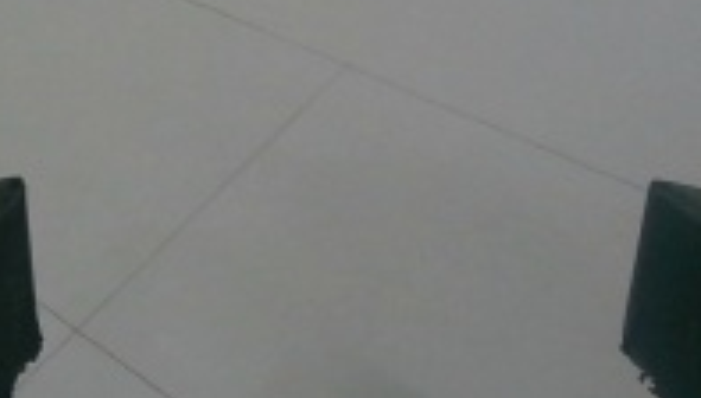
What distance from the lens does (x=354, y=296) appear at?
150 millimetres

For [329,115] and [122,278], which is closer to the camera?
[122,278]

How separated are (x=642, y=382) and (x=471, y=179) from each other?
0.173ft

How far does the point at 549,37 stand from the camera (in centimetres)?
20.3

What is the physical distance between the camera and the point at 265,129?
0.178 metres

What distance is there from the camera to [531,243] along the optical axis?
0.160 meters

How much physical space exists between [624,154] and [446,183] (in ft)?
0.131

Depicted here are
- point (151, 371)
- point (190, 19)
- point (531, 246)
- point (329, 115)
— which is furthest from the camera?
point (190, 19)

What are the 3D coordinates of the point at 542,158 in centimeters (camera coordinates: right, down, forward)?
(4.1, -0.9, 17.5)

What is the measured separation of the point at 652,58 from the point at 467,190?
0.066 m

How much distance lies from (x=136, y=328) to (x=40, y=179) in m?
0.047

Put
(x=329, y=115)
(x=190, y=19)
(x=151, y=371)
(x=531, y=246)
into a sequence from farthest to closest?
1. (x=190, y=19)
2. (x=329, y=115)
3. (x=531, y=246)
4. (x=151, y=371)

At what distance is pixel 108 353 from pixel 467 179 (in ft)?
0.272

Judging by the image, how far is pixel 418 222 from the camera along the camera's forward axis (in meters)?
0.162

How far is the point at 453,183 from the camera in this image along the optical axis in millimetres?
170

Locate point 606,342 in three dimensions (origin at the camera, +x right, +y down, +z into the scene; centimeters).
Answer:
(4.5, 2.6, 14.6)

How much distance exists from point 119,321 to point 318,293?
39mm

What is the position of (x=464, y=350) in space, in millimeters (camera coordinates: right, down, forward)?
(20, 27, 144)

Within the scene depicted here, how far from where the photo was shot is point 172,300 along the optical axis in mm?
148

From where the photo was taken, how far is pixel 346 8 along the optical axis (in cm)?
20.9

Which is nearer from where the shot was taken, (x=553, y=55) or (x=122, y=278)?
(x=122, y=278)

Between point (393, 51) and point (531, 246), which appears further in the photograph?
point (393, 51)

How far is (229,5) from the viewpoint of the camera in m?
0.209
